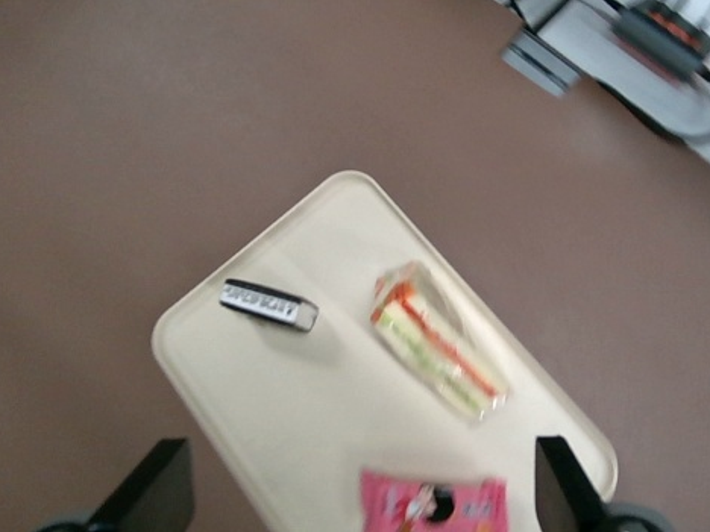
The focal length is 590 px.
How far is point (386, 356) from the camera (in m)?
0.54
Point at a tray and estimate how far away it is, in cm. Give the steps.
Pixel: (296, 408)
Opposite edges: (262, 516), (497, 320)
Apparent size = sqrt((497 - 262)**2 + (516 - 320)**2) = 306 px
Real size ~ 27.2 cm
Depth = focal length * real size / apparent size = 590 * 27.2 / 306 = 52.4 cm
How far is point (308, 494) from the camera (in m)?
0.51
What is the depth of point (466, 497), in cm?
47.0
